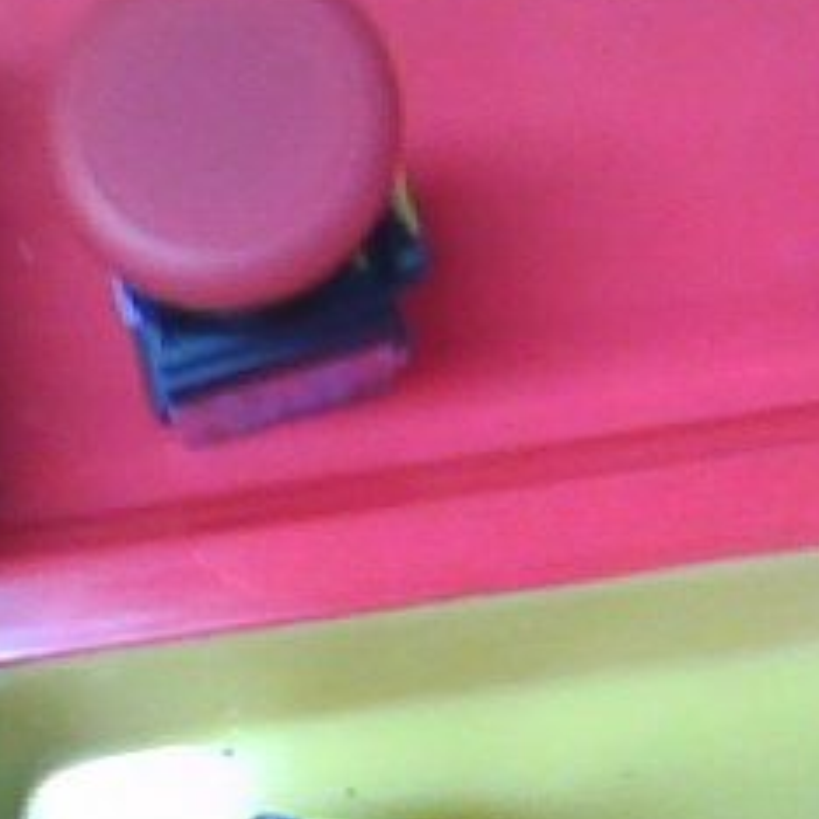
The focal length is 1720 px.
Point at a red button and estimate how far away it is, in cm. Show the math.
Position in the image: (225, 99)
Edges: (54, 129), (397, 129)
Apparent size = 397 - 54 = 343 px
Real size: about 3.7 cm
Depth = focal length * real size / apparent size = 1720 * 3.7 / 343 = 18.6 cm
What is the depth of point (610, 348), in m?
0.260
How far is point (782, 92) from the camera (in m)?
0.262
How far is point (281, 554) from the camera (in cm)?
23.0
